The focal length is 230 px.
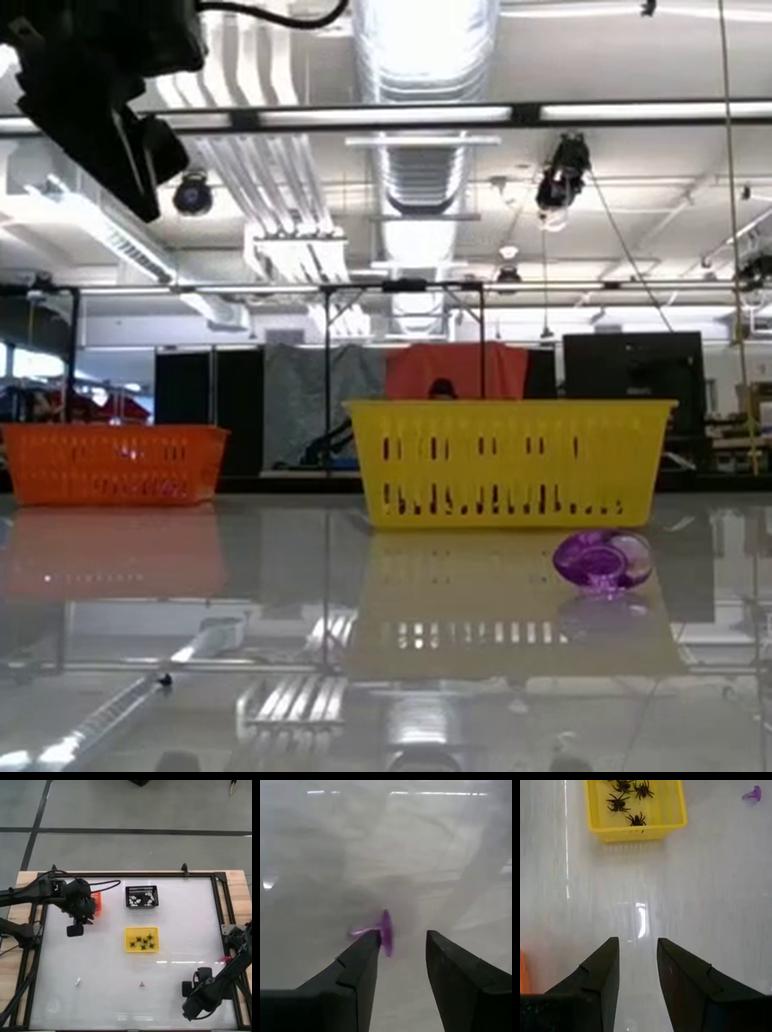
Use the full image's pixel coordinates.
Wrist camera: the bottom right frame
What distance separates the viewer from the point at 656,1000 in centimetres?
28.1

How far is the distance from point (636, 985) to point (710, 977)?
0.225 metres

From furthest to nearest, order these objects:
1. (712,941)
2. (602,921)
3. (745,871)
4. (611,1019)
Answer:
(745,871) > (712,941) > (602,921) > (611,1019)

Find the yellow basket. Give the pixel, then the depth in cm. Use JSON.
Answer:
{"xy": [637, 832], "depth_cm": 26.6}

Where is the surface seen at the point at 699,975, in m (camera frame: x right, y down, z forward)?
(0.016, 0.021, 0.071)

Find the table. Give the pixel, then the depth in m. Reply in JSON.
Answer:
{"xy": [742, 885], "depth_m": 0.329}

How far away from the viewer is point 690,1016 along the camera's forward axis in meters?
0.072

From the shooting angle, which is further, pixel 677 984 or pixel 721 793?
pixel 721 793

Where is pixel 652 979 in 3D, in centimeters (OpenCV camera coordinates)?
(0.7, 9.2, 28.4)

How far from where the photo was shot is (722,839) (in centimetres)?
33.5

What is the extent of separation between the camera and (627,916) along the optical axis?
11.45 inches

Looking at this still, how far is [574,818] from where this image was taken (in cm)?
30.0

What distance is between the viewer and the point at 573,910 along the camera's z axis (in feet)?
0.915

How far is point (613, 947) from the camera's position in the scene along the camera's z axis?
92 millimetres

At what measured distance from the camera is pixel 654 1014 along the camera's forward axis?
0.911ft

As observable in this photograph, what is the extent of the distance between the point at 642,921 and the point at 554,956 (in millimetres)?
118

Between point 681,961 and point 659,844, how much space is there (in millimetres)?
256

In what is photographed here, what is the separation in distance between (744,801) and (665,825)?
166mm

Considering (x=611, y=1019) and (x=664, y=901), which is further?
(x=664, y=901)
